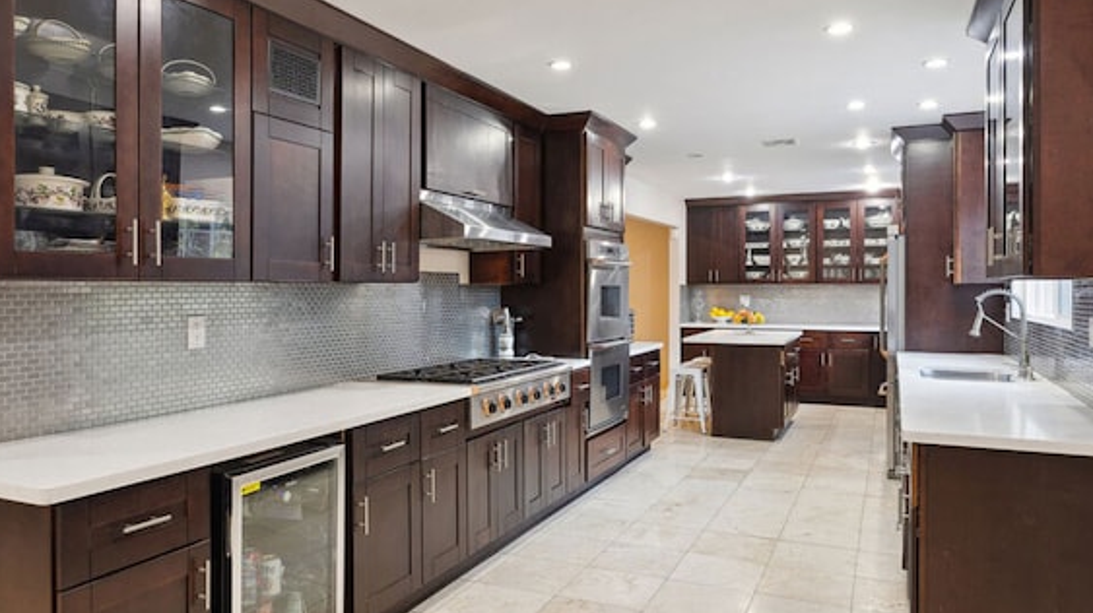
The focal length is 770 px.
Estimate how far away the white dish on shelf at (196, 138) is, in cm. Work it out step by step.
Edge pixels: (161, 133), (222, 141)
Physical size ≈ 20.6 cm
Size in the image = sqrt((222 - 161)^2 + (141 - 133)^2) = 62 px
Distance from the camera = focal length * physical size / size in the image = 770 * 20.6 / 62 = 255.8 cm
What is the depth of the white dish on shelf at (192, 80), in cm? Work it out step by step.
Edge pixels: (162, 77), (216, 77)
Physical size ≈ 18.1 cm
Size in the image = 216 - 162 = 54 px
Distance from the camera = focal length * physical size / size in the image = 770 * 18.1 / 54 = 258.1 cm
